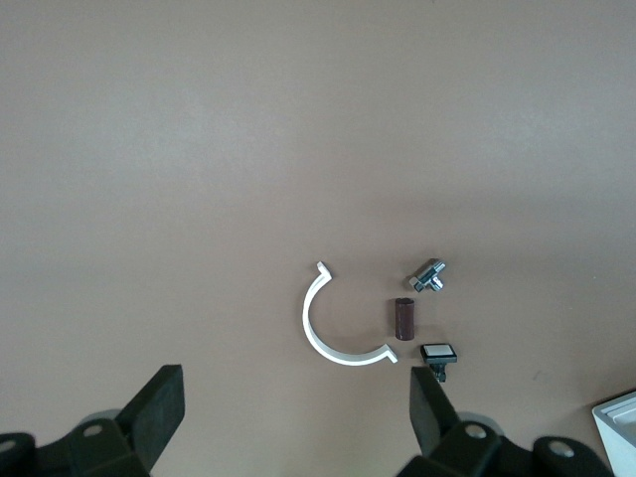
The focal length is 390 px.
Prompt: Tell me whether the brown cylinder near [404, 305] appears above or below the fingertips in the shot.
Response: Above

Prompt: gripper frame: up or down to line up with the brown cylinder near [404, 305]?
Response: Down

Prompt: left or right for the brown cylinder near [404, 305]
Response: right

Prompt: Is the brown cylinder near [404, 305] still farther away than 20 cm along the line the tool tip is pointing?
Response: Yes

